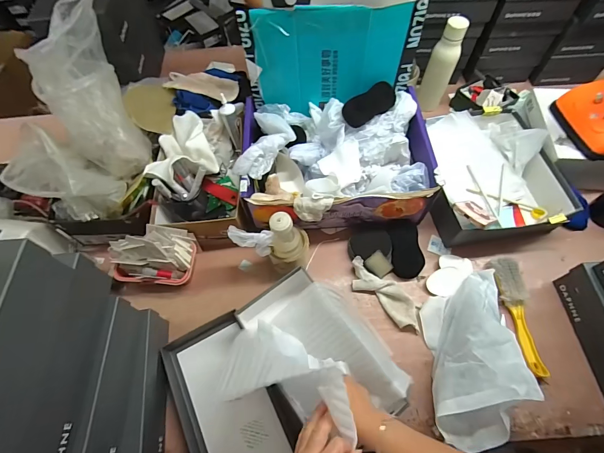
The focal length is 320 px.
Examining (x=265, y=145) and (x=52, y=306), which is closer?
(x=52, y=306)

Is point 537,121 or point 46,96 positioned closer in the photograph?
point 46,96

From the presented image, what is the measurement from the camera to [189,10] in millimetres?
2154

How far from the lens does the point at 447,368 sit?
531 mm

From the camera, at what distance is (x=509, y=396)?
17.89 inches

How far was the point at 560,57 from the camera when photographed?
86.6 centimetres

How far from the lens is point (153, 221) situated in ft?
2.245

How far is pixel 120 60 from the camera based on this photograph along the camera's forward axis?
0.796 meters

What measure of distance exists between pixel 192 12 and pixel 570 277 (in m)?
2.497

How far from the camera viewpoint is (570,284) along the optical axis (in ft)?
2.096

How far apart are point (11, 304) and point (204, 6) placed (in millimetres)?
2428

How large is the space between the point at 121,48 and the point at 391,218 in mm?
793

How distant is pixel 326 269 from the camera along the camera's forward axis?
788 mm

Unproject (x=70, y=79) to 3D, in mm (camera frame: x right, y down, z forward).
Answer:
(-447, -283, 622)

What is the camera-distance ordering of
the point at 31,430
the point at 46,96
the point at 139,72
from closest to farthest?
the point at 31,430 < the point at 46,96 < the point at 139,72

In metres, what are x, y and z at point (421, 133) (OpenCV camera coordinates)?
(0.261, -0.203, 0.702)

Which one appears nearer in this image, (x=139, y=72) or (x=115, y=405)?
(x=115, y=405)

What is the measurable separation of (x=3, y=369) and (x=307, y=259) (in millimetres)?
508

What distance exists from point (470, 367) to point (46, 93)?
88.6 centimetres

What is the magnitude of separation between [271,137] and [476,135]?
0.503 metres

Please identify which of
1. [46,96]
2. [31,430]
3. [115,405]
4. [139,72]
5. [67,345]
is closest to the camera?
[31,430]

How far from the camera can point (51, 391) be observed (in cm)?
38.7

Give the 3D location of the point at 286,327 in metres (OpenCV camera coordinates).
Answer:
(-0.031, 0.195, 0.625)
